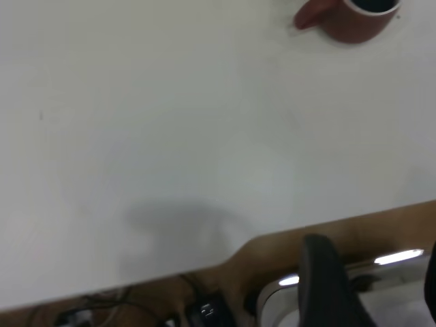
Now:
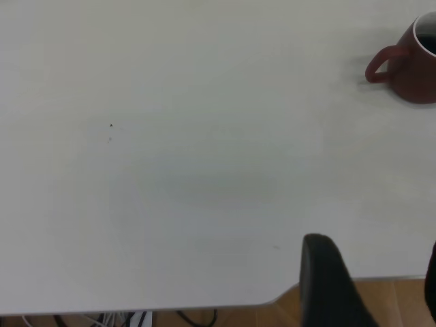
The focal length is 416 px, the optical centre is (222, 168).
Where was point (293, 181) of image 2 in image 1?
[235, 149]
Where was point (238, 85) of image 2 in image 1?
[165, 48]
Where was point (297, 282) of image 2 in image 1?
[248, 242]
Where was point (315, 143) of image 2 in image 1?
[252, 104]
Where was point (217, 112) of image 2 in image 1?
[149, 85]
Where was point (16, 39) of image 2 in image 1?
out of view
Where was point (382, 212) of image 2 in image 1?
[317, 166]
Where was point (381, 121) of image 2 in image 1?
[313, 69]
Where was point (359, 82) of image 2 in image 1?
[289, 25]
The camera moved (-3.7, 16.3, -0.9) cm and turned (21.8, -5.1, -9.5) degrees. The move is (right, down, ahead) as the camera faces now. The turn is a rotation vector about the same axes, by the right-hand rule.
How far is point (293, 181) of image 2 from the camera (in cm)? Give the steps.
In image 1: (235, 149)
Lens distortion: small
Corrected for the turn = (235, 149) rotated by (-21.8, 5.1, 9.5) degrees = (264, 318)
Parallax in y = 318 - 181 = 137 px
Pixels from centre = 318 - 168 = 150 px
Depth = (focal length * move down - pixels from centre * move ahead) / parallax = (416 * 16.3 - 150 * (-0.9)) / 137 = (6780.8 - (-135)) / 137 = 6915.8 / 137 = 50.5 cm
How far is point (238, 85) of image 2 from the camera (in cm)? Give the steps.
In image 1: (165, 48)
Lens distortion: small
Corrected for the turn = (165, 48) rotated by (-21.8, 5.1, 9.5) degrees = (211, 205)
Parallax in y = 205 - 85 = 120 px
Pixels from centre = 205 - 168 = 37 px
Depth = (focal length * move down - pixels from centre * move ahead) / parallax = (416 * 16.3 - 37 * (-0.9)) / 120 = (6780.8 - (-33.3)) / 120 = 6814.1 / 120 = 56.8 cm
